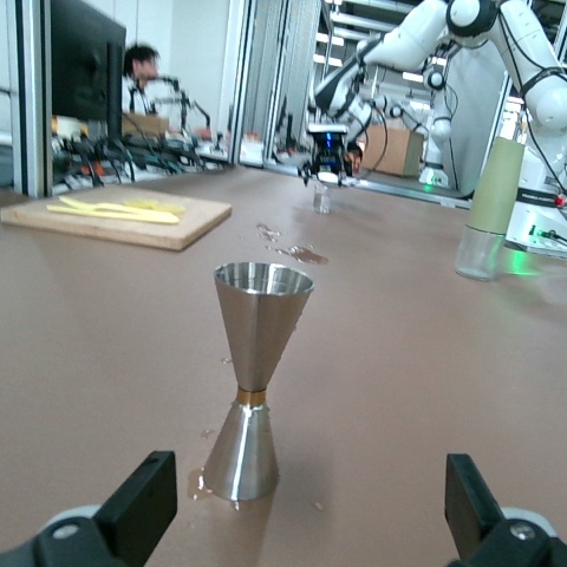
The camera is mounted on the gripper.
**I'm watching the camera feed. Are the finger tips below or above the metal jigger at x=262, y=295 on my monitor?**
below

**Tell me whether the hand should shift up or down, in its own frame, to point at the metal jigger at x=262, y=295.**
up

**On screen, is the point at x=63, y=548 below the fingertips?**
yes

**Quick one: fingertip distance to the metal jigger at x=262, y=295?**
0.070 meters

